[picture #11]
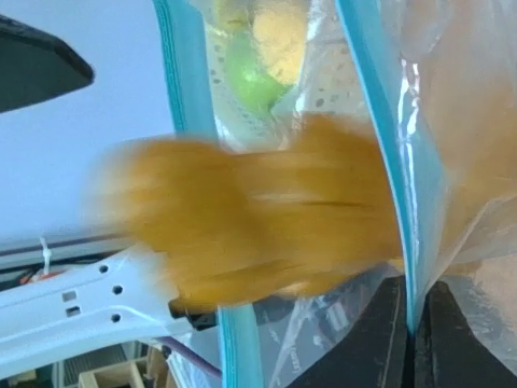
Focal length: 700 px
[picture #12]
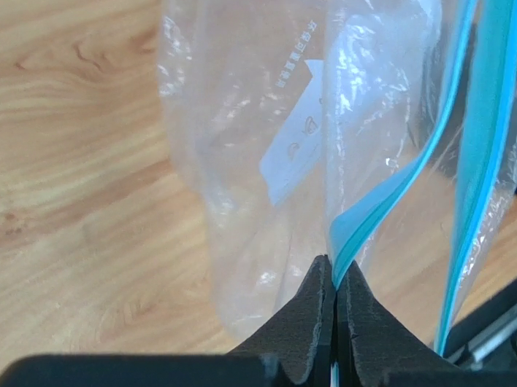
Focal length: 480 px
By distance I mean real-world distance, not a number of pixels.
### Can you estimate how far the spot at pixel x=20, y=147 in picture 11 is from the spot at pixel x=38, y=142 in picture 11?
1.7 centimetres

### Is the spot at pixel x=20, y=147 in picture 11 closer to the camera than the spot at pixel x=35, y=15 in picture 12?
no

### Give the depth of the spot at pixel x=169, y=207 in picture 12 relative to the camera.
39.7 centimetres

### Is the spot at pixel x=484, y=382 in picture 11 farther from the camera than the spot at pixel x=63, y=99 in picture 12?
no

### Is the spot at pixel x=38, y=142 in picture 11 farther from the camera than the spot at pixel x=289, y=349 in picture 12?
yes

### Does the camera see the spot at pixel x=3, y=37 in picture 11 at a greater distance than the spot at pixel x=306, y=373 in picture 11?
yes

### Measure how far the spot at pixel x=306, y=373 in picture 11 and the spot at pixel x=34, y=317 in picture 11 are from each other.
41.9 centimetres

